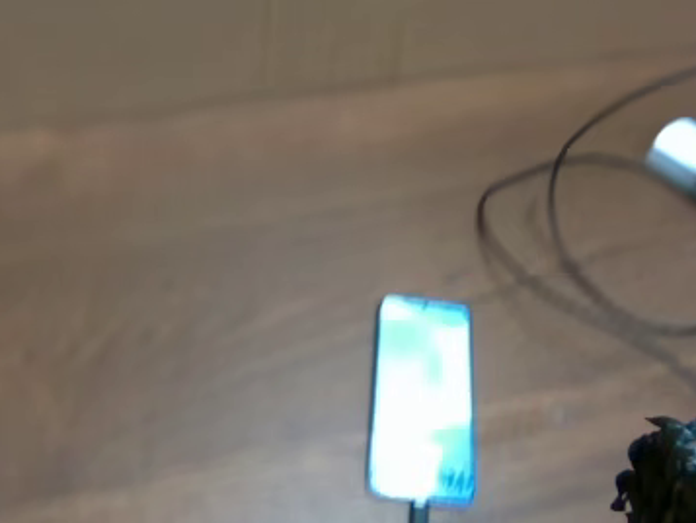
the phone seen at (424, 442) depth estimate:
0.46 metres
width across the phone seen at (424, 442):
0.08 metres
